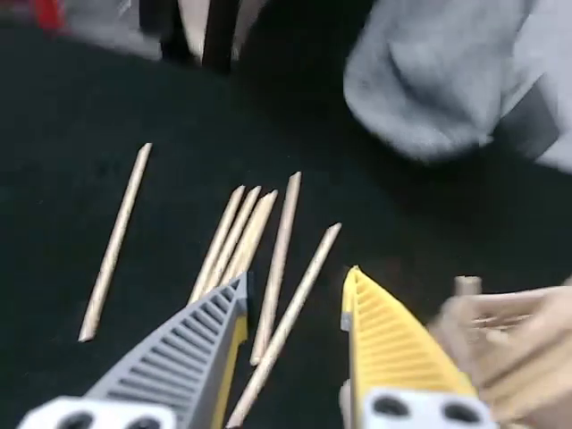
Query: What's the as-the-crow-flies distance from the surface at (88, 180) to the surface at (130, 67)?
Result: 5.9 inches
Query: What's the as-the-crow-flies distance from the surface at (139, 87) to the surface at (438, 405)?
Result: 16.7 inches
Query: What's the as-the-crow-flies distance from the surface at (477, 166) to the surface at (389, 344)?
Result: 16.1 inches
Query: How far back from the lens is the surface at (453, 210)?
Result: 16.0 inches
